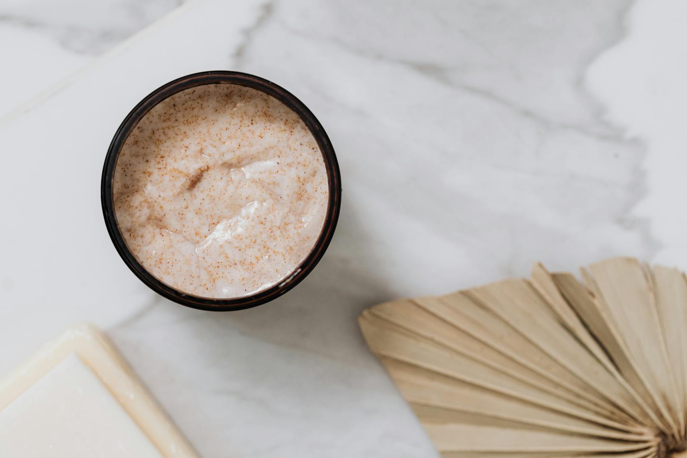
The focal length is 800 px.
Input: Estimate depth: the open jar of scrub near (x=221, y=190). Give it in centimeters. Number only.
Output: 24.3
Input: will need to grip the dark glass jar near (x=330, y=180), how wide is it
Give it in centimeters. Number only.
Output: 7.1
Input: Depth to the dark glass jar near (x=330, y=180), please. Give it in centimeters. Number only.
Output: 23.6
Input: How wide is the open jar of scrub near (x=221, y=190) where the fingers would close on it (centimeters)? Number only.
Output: 7.2
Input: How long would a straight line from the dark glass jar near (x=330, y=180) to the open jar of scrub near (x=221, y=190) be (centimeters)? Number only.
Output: 3.3
